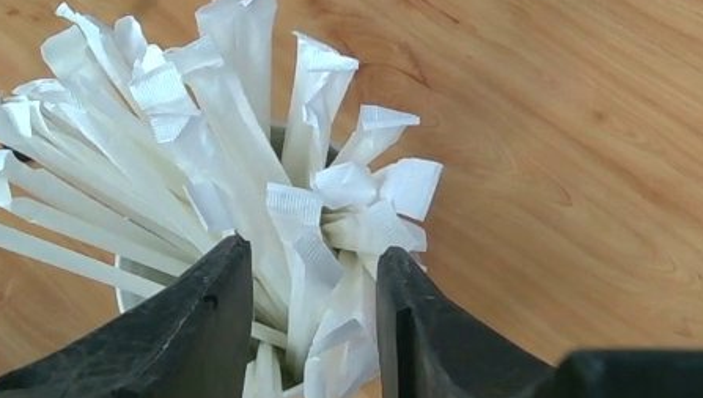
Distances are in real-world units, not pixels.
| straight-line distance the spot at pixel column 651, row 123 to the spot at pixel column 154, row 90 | 11.6 inches |
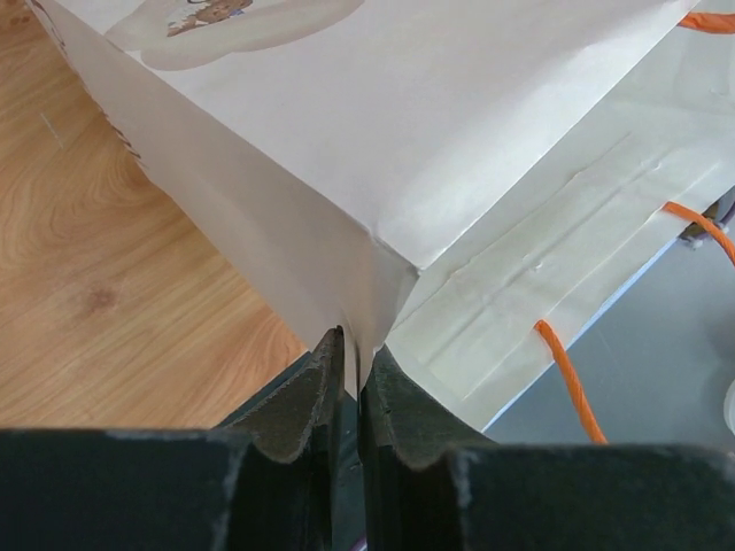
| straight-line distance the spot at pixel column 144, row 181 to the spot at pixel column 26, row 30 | 4.1 inches |
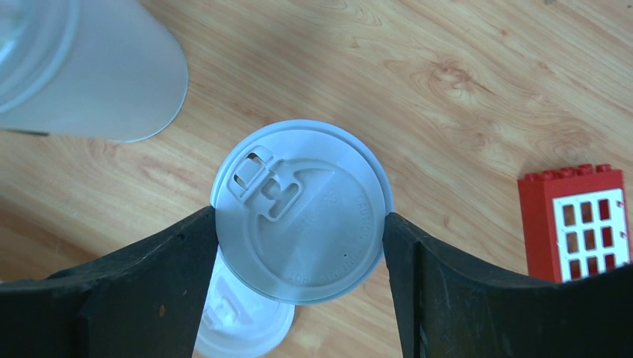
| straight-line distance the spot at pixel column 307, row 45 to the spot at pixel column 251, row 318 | 9.2 inches |
